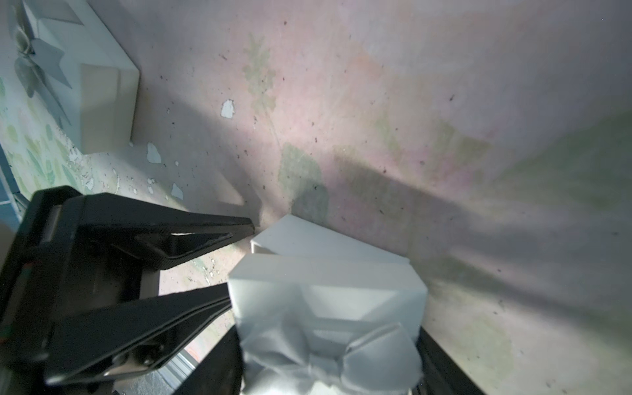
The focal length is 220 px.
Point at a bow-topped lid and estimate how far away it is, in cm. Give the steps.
Pixel: (328, 283)
Opposite edges: (236, 324), (419, 324)
Apparent size = 419 − 236 = 183 px
Actual size ≈ 6.2 cm
Distance = focal length × actual size / apparent size = 220 × 6.2 / 183 = 7.5 cm
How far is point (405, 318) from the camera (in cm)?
7.2
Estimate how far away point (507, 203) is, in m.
0.087
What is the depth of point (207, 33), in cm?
12.5
